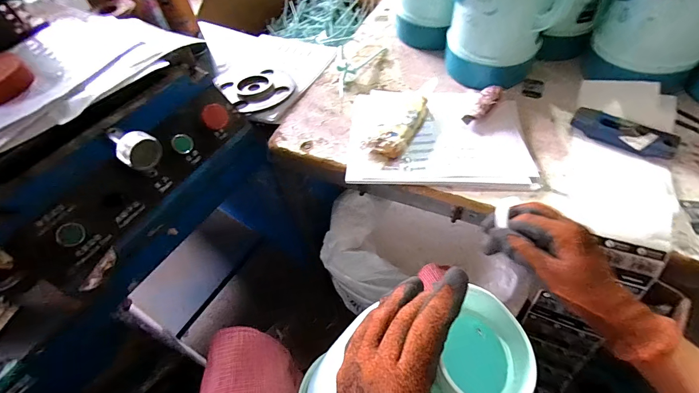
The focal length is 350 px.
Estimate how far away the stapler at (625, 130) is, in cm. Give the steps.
Opposite edges: (571, 118), (677, 152)
Real size ≈ 16.3 cm
Size in pixels = sqrt((677 - 571)^2 + (152 - 118)^2) = 111 px
Distance from the camera = focal length * real size / size in pixels = 350 * 16.3 / 111 = 51.4 cm
